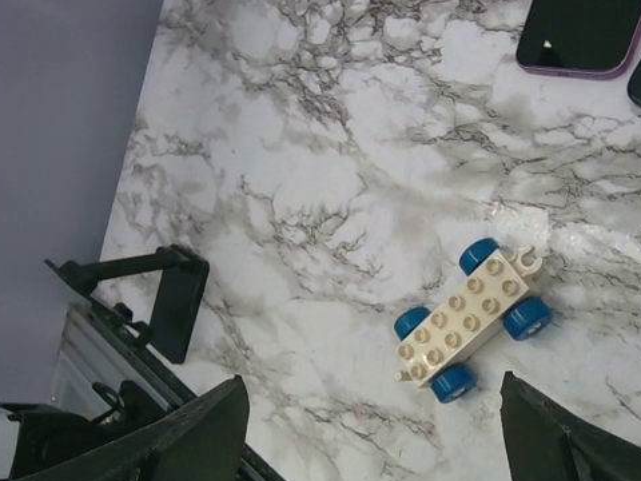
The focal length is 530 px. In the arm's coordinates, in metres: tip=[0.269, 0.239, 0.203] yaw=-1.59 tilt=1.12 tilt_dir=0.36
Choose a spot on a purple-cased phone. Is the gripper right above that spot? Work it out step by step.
Purple-cased phone: at (624, 63)
Spot straight below the gripper: (583, 384)
Error right in the picture ≈ 0.037 m
Error up in the picture ≈ 0.174 m
Picture right, in the arm's axes = (cos(yaw), sin(yaw)) = (cos(-1.59), sin(-1.59)) = (-0.019, -1.000)
Picture up, in the arm's axes = (-sin(yaw), cos(yaw)) = (1.000, -0.019)
Move = error right × picture right + error up × picture up = 0.037 × (-0.019, -1.000) + 0.174 × (1.000, -0.019) = (0.173, -0.040) m
New position = tip + move = (0.269, 0.239) + (0.173, -0.040) = (0.442, 0.199) m
Length of the move = √(0.173² + (-0.040)²) = 0.178 m
Lined up (within 0.02 m)? 0.178 ≥ 0.02, so no
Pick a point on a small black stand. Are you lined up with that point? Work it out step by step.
Small black stand: at (184, 270)
Spot straight below the gripper: (583, 384)
Error right in the picture ≈ -0.378 m
Error up in the picture ≈ 0.115 m
Picture right, in the arm's axes = (cos(yaw), sin(yaw)) = (cos(-1.59), sin(-1.59)) = (-0.019, -1.000)
Picture up, in the arm's axes = (-sin(yaw), cos(yaw)) = (1.000, -0.019)
Move = error right × picture right + error up × picture up = -0.378 × (-0.019, -1.000) + 0.115 × (1.000, -0.019) = (0.122, 0.376) m
New position = tip + move = (0.269, 0.239) + (0.122, 0.376) = (0.391, 0.615) m
Length of the move = √(0.122² + 0.376²) = 0.395 m
Lined up (within 0.02 m)? 0.395 ≥ 0.02, so no
